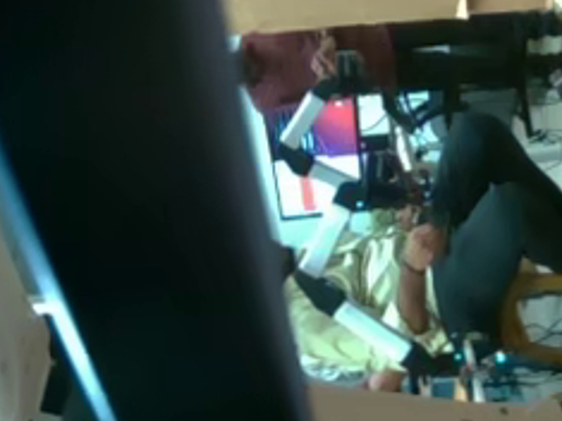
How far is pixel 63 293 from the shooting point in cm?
5.1

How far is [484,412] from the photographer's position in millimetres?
403

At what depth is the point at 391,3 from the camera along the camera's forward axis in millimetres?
821

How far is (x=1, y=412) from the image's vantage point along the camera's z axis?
312 mm

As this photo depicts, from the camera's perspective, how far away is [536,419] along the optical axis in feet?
1.329

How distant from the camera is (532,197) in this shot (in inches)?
79.58
